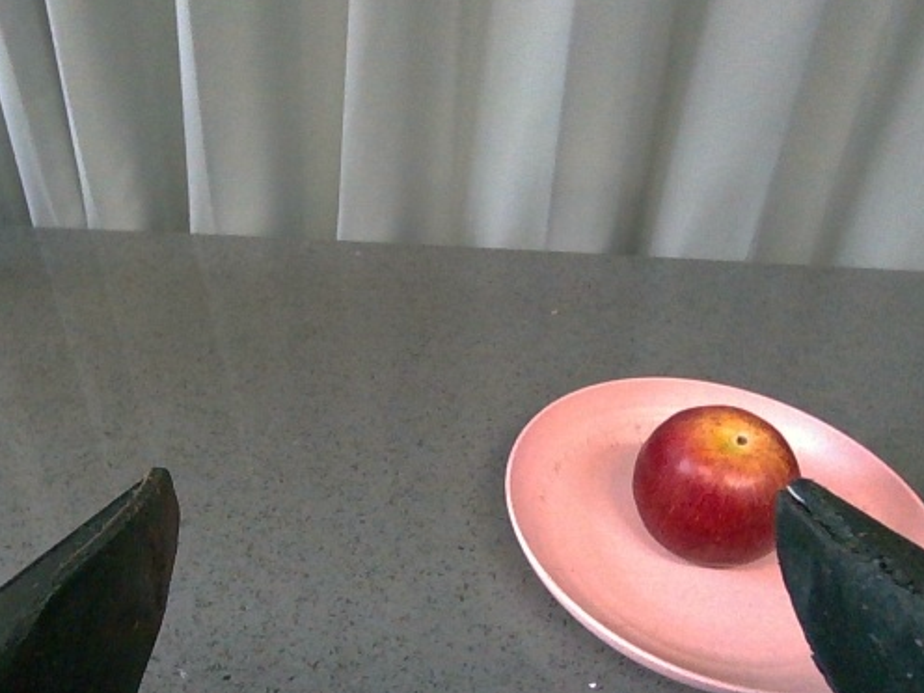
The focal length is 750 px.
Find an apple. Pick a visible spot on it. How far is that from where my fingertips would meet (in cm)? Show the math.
Where the fingertips would meet: pixel (466, 501), depth ≈ 10.2 cm
Apple: pixel (710, 468), depth ≈ 35.7 cm
Forward = object depth − fingertip depth = 35.7 − 10.2 = 25.5 cm
Right of the fingertips ≈ 14.0 cm
Down from the fingertips ≈ 3.8 cm
Distance = √(forward² + right² + down²) = √(25.5² + 14.0² + 3.8²) = 29.3 cm
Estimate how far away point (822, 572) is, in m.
0.09
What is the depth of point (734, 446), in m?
0.36
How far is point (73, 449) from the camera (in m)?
0.48
